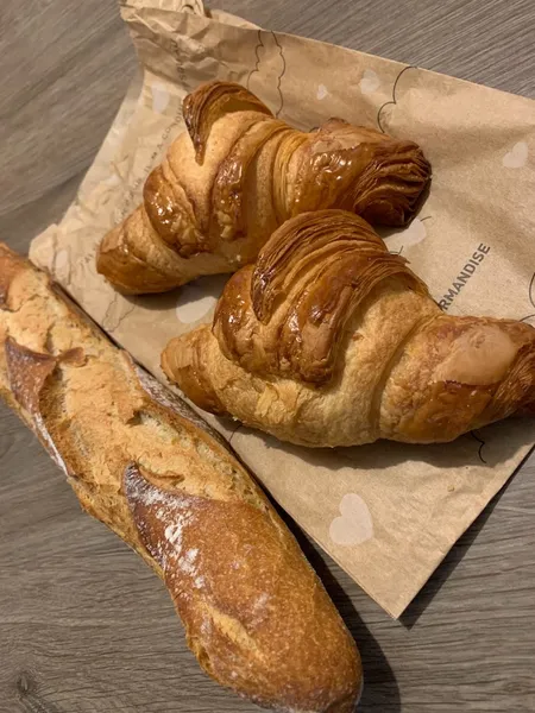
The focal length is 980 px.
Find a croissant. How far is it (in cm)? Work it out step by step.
Pixel: (251, 189)
Opposite edges: (104, 239), (415, 144)
Apparent span = sqrt((415 - 104)^2 + (239 - 144)^2) = 325 px
True span: about 14.0 cm
Depth = focal length * true span / apparent span = 980 * 14.0 / 325 = 42.2 cm
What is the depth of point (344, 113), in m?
0.436
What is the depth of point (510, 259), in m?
0.390
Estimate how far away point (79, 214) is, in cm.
51.2
